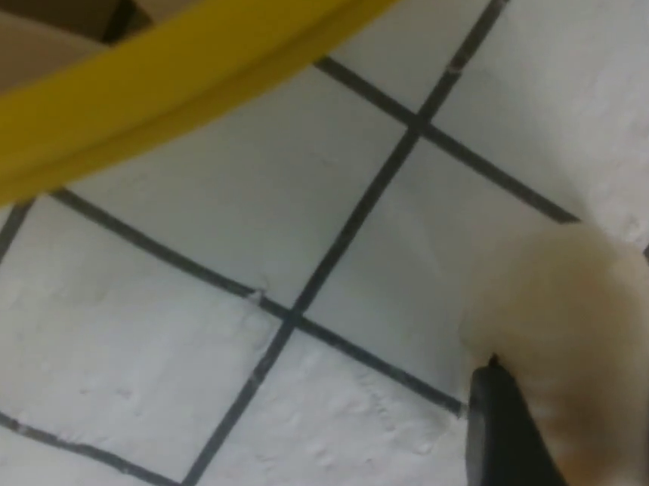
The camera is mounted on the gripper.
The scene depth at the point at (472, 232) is 4.9 in.
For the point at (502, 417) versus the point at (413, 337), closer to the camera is the point at (502, 417).
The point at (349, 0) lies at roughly 4.2 in from the camera.
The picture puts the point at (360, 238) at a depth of 4.9 in.
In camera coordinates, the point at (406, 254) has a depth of 4.9 in.
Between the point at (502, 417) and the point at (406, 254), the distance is 1.5 in.
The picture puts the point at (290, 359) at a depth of 5.0 in.
